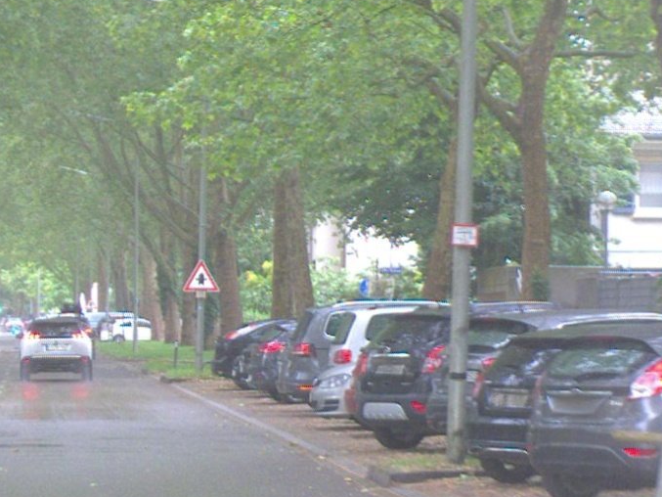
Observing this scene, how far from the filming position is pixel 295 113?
7254 centimetres

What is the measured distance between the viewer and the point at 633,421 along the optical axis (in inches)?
1017

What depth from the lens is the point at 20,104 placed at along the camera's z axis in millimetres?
76401

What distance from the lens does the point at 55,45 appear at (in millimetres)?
78302

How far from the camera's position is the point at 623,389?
2604 centimetres

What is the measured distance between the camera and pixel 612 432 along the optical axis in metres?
25.9

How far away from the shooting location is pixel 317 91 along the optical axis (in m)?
64.4

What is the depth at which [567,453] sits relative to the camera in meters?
26.8

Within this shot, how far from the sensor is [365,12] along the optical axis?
192 ft
